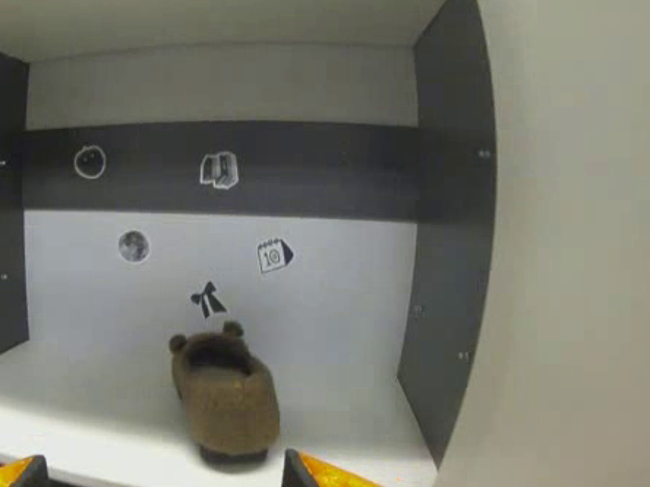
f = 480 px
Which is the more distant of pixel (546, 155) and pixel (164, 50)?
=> Pixel (164, 50).
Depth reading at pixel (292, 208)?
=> 550 millimeters.
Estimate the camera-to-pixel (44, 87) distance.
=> 516 millimeters.
